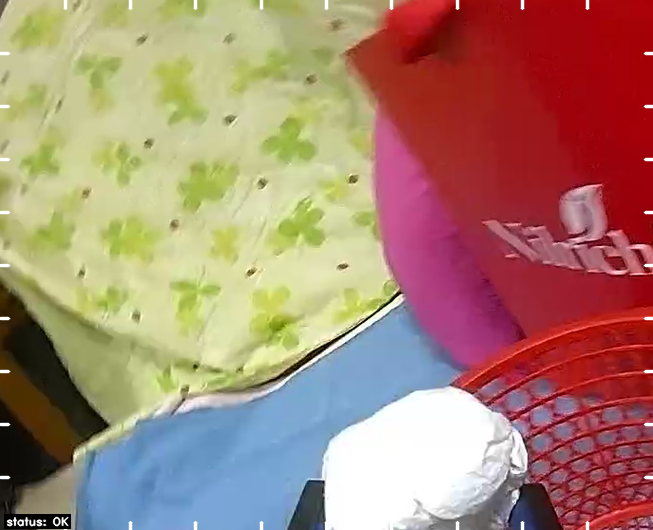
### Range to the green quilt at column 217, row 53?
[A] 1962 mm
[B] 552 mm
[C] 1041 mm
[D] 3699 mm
C

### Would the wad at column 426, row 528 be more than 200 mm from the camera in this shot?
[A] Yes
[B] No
B

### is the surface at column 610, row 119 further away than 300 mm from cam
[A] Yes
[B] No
B

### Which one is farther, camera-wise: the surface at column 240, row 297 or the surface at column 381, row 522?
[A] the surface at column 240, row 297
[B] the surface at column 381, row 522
A

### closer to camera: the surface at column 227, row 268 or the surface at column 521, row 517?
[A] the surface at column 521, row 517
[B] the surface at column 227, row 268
A

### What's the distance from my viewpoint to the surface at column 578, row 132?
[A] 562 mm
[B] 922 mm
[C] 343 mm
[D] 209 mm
D

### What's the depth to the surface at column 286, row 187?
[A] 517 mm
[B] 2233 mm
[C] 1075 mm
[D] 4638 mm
C

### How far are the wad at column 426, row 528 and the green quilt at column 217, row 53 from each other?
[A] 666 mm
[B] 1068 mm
B

